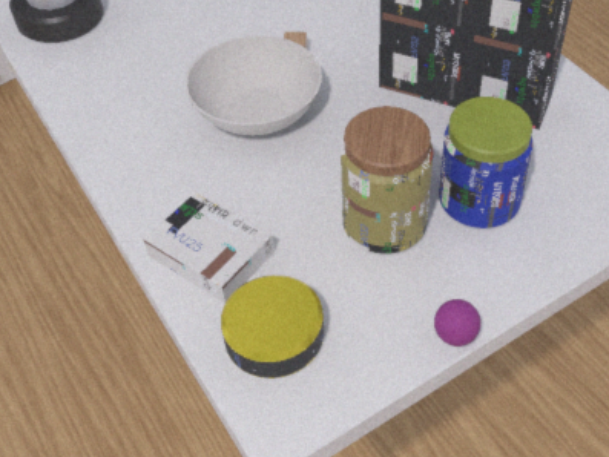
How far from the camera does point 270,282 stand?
732 millimetres

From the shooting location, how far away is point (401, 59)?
0.890 metres

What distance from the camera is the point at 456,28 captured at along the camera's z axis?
2.716ft

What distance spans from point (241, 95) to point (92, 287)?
3.361 feet

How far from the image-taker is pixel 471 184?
2.466ft

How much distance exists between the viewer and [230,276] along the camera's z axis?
74.9cm

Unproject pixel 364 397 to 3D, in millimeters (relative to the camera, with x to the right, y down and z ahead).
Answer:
(50, 138, 697)

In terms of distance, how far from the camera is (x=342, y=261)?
786 mm

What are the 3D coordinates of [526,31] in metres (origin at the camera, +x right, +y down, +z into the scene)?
(0.216, -0.191, 0.794)

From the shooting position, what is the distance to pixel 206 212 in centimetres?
79.7

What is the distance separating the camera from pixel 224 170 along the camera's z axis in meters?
0.866

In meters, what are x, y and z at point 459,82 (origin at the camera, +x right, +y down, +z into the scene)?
(0.165, -0.155, 0.878)

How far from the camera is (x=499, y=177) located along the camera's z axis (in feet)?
2.419
